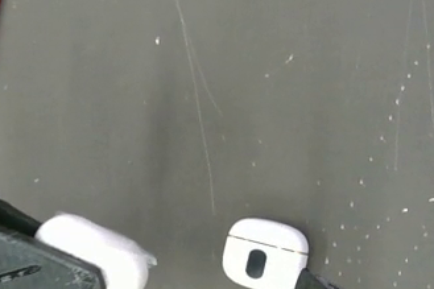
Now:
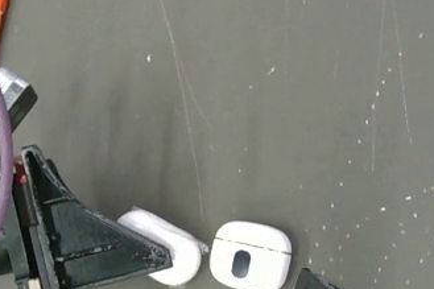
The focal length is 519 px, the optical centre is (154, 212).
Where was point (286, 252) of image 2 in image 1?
[303, 252]
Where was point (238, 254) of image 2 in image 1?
[252, 252]
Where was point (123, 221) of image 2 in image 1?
moved
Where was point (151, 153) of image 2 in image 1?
[159, 142]
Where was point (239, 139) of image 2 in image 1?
[253, 130]
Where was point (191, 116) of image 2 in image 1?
[203, 105]
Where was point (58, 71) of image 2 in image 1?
[60, 51]
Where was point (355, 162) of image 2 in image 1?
[377, 160]
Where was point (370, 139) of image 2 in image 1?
[393, 136]
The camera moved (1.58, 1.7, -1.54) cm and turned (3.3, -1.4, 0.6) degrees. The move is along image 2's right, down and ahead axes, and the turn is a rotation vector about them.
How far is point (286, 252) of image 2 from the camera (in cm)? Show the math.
Match in image 1: (303, 252)
Lens distortion: small
Corrected for the turn = (303, 252) rotated by (-3.3, 1.4, -0.6) degrees = (318, 281)
Parallax in x = 318 − 286 = 32 px
Pixels from centre = 318 − 154 = 164 px
Depth = (focal length × move right − pixels from centre × move ahead) / parallax = (519 × 1.58 − 164 × (-1.54)) / 32 = (820.02 − (-252.56)) / 32 = 1072.58 / 32 = 33.5 cm
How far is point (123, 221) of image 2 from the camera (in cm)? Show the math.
Match in image 1: it moved, so can't triangulate
Depth ≈ 37.0 cm
